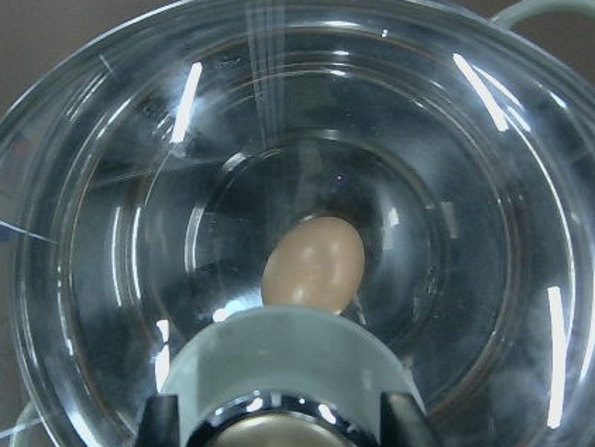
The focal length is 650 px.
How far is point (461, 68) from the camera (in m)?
0.224
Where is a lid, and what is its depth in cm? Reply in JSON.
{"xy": [119, 215], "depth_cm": 29.3}
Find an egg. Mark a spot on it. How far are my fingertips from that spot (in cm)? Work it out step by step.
Where the fingertips would meet: pixel (279, 435), depth ≈ 16.0 cm
Egg: pixel (316, 265), depth ≈ 31.6 cm
Forward = object depth - fingertip depth = 31.6 - 16.0 = 15.6 cm
Right of the fingertips ≈ 2.8 cm
Down from the fingertips ≈ -2.3 cm
Straight-line distance = √(forward² + right² + down²) = √(15.6² + 2.8² + (-2.3)²) = 16.0 cm
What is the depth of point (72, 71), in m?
0.221
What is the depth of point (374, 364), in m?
0.168
